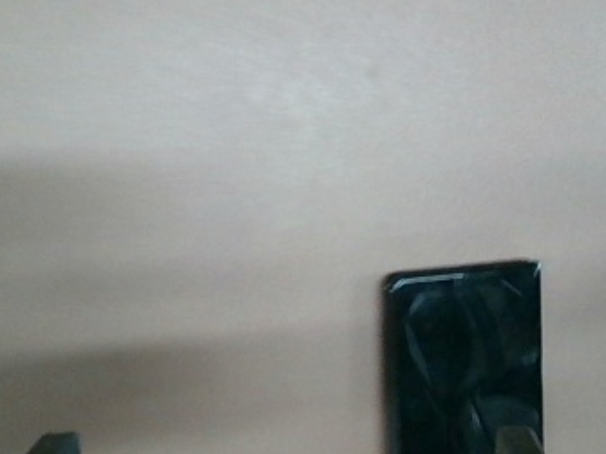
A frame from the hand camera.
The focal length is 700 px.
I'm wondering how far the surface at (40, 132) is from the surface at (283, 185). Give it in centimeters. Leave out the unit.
9.3
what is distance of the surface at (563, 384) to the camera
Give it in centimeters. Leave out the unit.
33.6
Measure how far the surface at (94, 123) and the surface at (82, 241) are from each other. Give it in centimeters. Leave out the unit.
4.4
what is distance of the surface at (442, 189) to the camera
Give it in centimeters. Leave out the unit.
30.5
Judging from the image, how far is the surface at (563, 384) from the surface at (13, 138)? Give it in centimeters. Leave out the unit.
26.6
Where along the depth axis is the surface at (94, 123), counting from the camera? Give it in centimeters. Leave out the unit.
26.3
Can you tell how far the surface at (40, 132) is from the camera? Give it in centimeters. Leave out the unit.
25.8
